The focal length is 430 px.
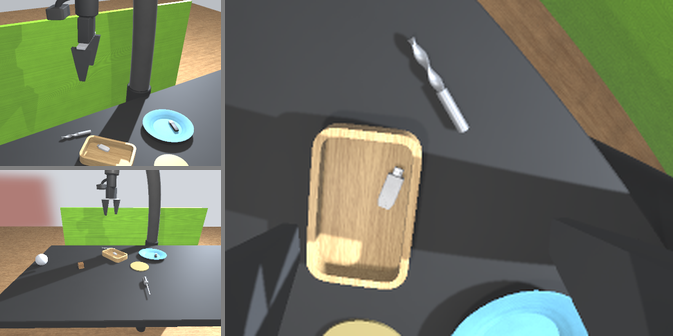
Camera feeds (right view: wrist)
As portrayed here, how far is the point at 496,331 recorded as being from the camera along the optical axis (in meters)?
0.411

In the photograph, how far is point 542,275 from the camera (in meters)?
0.402

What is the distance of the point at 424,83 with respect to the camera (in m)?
0.345

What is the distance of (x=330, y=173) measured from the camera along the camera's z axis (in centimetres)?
35.5

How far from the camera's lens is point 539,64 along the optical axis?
1.225 m

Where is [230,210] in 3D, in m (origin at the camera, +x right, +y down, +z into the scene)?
(-0.199, 0.045, 0.360)

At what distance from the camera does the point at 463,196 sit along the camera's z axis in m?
0.373

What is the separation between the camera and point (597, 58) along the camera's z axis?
1154 millimetres

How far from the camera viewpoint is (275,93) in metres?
0.336

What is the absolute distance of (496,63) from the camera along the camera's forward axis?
0.346 meters
